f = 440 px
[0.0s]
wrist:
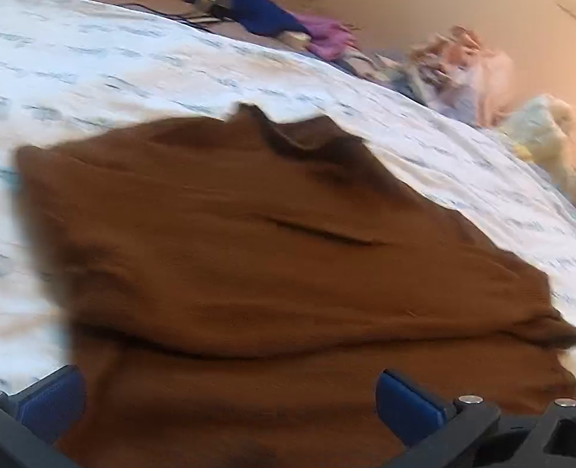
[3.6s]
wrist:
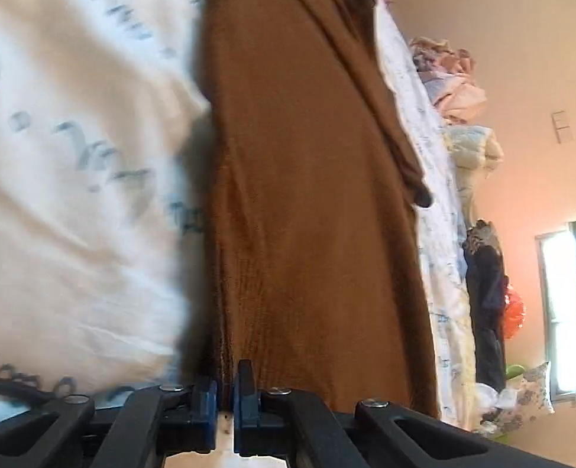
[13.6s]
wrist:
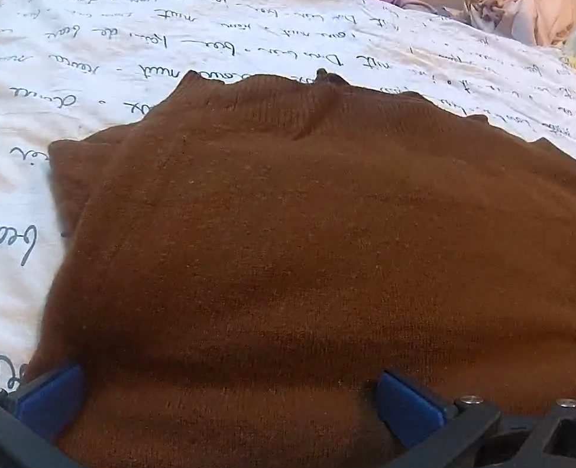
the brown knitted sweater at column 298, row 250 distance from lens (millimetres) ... 174
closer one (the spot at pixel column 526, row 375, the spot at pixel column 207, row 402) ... spot at pixel column 207, row 402
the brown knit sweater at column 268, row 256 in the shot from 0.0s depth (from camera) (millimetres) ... 259
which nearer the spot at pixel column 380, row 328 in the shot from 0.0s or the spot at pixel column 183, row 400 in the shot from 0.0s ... spot at pixel column 183, row 400 in the shot from 0.0s
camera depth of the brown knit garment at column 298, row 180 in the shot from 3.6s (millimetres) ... 237
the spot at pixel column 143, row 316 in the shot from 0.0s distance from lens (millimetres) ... 179
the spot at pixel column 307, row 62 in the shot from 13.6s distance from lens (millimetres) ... 398
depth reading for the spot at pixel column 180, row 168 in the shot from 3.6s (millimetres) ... 148
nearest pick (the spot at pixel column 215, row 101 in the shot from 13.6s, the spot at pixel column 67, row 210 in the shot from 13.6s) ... spot at pixel column 67, row 210 in the shot from 13.6s
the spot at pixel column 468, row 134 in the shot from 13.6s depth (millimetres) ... 323
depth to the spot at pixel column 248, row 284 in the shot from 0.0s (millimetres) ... 235
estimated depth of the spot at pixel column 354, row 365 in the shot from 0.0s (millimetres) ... 233
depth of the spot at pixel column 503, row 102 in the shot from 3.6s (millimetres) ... 2179
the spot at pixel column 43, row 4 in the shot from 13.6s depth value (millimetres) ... 391
